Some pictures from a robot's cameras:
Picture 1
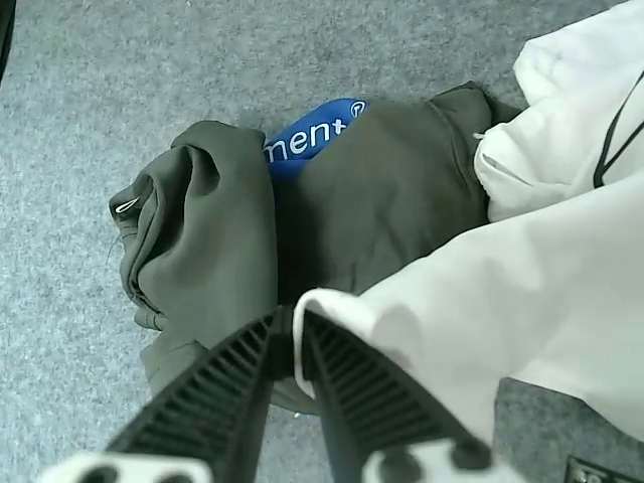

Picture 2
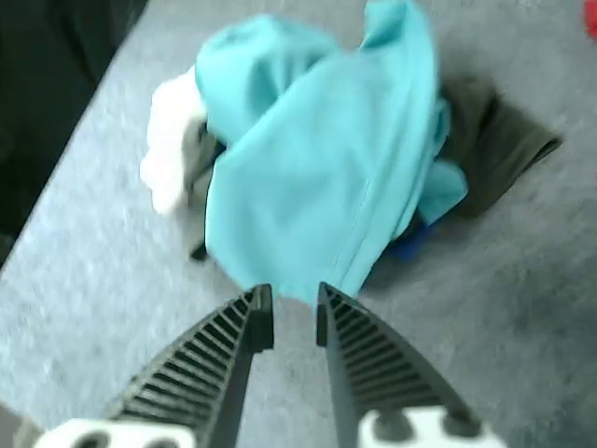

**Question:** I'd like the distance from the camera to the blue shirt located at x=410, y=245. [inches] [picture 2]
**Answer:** I'd say 11.4 inches.

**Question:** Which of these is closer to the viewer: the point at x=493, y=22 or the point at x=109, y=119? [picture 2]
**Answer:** It looks like the point at x=493, y=22 is nearer.

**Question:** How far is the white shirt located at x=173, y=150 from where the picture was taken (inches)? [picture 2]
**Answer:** Looks like 11.3 inches.

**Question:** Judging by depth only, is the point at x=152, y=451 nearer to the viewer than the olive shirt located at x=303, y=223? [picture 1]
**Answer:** yes

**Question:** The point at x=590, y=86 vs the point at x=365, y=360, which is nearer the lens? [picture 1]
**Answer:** Closer: the point at x=365, y=360

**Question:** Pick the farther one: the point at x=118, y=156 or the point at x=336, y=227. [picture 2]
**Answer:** It's the point at x=118, y=156.

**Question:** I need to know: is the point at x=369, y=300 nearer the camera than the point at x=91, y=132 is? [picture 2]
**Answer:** yes

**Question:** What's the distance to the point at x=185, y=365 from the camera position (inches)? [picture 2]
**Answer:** Depth: 3.7 inches.

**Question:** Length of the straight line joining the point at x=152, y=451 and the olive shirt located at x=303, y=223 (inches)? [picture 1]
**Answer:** They're about 6.4 inches apart.

